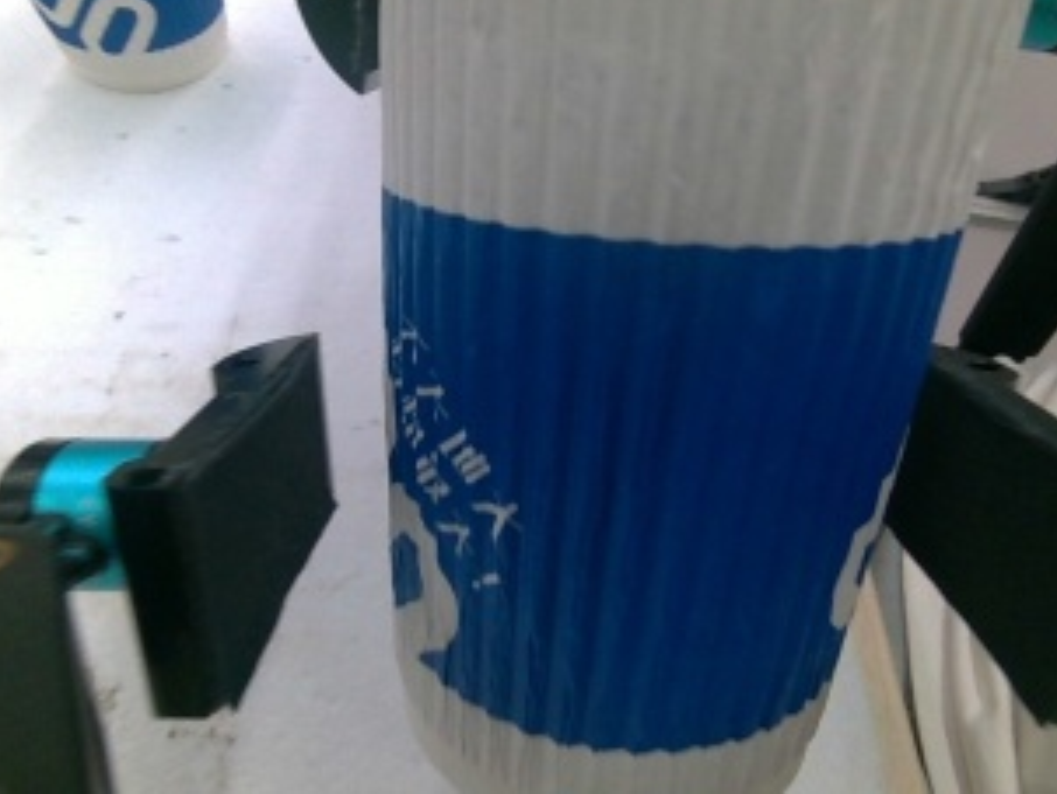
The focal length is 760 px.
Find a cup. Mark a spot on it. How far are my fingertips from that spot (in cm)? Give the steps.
Where the fingertips would meet: at (597, 424), depth ≈ 11.4 cm
Cup: at (684, 124), depth ≈ 5.4 cm
Ahead = object depth - fingertip depth = 5.4 - 11.4 = -6.0 cm
Right of the fingertips ≈ 0.1 cm
Down from the fingertips ≈ -2.5 cm
Straight-line distance = sqrt(ahead^2 + right^2 + down^2) = sqrt((-6.0)^2 + 0.1^2 + (-2.5)^2) = 6.5 cm
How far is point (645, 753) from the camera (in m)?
0.074
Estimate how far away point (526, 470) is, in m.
0.066
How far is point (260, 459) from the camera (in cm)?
8.1
